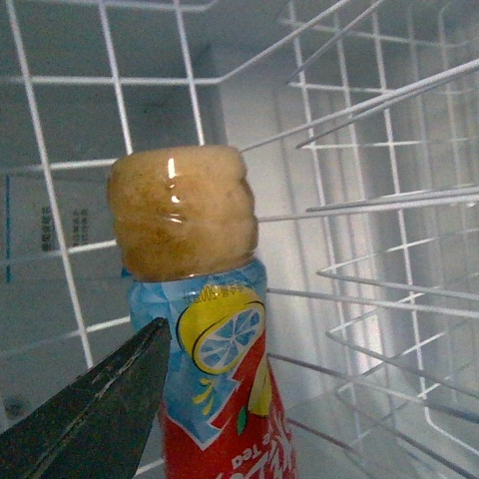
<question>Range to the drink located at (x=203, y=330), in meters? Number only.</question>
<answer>0.147</answer>
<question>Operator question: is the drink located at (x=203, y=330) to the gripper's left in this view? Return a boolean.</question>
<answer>true</answer>
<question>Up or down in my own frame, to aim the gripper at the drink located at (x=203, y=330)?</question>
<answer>down</answer>
